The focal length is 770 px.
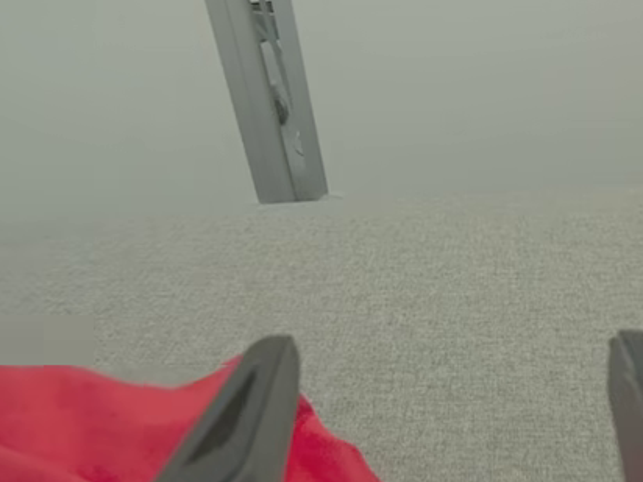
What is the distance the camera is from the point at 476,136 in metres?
0.714

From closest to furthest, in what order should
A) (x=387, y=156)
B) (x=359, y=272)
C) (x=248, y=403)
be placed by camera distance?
(x=248, y=403) < (x=359, y=272) < (x=387, y=156)

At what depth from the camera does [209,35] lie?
2.377ft

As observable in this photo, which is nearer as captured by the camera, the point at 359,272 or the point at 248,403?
the point at 248,403

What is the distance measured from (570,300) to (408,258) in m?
0.088

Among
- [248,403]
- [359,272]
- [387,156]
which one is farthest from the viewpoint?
[387,156]

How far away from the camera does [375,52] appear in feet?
2.305

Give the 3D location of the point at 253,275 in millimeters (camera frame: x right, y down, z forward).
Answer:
(-32, 17, 377)

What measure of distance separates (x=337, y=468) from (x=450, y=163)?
0.562 meters

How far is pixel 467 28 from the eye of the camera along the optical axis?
2.199 ft

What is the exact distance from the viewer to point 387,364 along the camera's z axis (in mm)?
288

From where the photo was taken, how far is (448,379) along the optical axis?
0.892ft

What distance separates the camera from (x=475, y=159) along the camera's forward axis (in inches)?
28.56

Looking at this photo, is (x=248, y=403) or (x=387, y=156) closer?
(x=248, y=403)

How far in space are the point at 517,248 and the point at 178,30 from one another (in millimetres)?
466

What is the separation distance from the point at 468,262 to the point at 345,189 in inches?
16.76

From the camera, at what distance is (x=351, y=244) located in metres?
0.396

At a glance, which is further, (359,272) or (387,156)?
(387,156)

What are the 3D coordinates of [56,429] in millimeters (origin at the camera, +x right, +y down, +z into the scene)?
(-76, 56, 236)

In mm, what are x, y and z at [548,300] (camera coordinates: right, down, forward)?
(94, 24, 309)

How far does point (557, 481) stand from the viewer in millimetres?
219

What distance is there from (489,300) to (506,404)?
7.1 centimetres

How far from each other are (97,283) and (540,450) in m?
0.247
